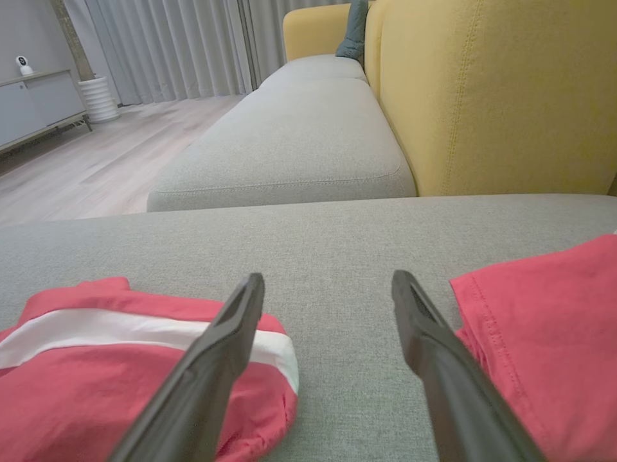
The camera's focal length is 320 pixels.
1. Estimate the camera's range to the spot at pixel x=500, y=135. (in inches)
18.9 in
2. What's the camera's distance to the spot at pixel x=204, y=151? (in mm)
753 mm
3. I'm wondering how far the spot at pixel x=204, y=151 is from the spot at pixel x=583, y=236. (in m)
0.712 m
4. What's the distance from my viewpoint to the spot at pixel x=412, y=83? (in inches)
27.4 in
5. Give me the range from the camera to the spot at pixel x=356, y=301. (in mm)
262 mm
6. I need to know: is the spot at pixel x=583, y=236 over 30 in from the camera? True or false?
false
